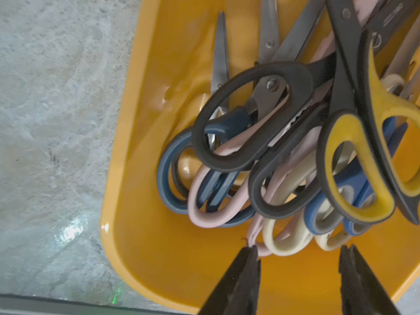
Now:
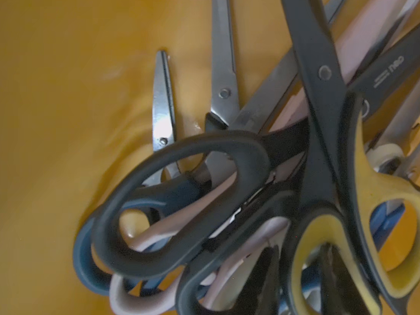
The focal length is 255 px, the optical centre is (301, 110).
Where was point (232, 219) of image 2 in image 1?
[287, 129]
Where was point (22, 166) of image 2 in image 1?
[157, 78]
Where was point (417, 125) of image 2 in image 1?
[413, 62]
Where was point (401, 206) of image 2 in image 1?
[405, 123]
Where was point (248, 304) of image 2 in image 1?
on the gripper
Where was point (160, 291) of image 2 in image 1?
[224, 205]
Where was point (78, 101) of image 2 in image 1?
[182, 39]
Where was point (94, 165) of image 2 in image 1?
[175, 101]
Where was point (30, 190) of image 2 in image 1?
[155, 101]
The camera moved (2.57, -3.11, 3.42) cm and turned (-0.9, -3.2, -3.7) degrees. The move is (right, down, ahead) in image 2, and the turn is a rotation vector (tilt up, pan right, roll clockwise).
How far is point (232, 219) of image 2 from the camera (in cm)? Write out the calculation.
In image 1: (287, 129)
Lens distortion: small, but non-square pixels can throw off triangulation
Depth by eye ≈ 9.7 cm
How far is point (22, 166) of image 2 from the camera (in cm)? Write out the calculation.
In image 1: (157, 78)
Lens distortion: small
With the camera's turn undone = (157, 78) rotated by (0.9, 3.2, 3.7) degrees = (177, 66)
Parallax in x = 177 - 22 = 155 px
Pixels from centre = 177 - 301 = -124 px
Depth = (focal length · move right - pixels from centre · move ahead) / parallax = (255 · 2.57 - (-124) · 3.42) / 155 = (655.35 - (-424.08)) / 155 = 1079.43 / 155 = 7.0 cm
